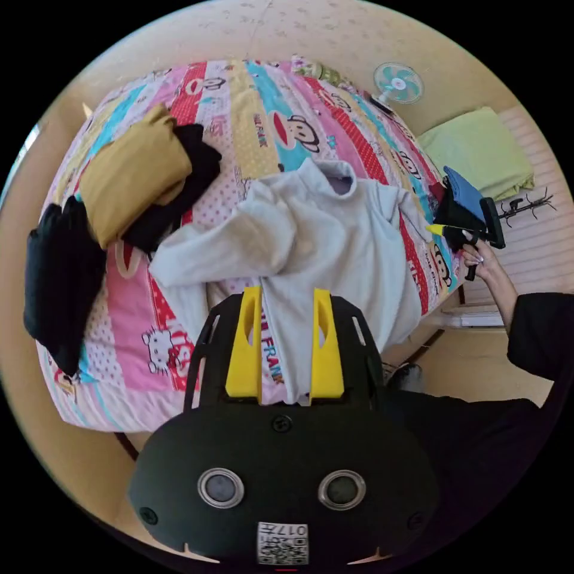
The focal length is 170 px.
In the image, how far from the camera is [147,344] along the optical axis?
10.28 inches

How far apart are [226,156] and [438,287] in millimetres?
909

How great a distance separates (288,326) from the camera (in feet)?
1.136

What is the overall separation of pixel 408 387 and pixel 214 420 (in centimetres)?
96.4

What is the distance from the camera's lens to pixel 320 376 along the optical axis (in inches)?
2.65

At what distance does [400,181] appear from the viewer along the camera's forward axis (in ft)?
1.893

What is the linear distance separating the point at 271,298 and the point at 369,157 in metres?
0.703

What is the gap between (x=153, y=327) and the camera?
10.64 inches

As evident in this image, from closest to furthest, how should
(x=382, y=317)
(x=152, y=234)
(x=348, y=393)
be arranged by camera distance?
(x=348, y=393) → (x=152, y=234) → (x=382, y=317)

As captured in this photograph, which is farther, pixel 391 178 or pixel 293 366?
pixel 391 178

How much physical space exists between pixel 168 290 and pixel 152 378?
18.5cm

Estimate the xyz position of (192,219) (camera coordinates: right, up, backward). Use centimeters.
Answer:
(-20.6, 15.7, -30.9)

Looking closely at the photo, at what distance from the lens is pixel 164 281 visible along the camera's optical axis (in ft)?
0.831

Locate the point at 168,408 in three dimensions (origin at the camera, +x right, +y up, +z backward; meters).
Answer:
(-0.257, -0.247, -0.254)

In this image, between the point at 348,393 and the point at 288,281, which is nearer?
the point at 348,393

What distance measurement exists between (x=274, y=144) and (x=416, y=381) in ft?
3.884

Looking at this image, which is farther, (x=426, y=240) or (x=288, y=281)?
(x=426, y=240)

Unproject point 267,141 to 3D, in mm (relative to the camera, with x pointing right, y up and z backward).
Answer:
(-61, 442, -372)

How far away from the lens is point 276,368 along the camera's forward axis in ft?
1.079

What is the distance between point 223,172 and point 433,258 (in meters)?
0.872

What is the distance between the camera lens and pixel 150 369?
0.821 ft

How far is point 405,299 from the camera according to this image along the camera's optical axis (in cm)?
45.3

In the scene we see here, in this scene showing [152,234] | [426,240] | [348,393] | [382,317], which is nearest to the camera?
[348,393]
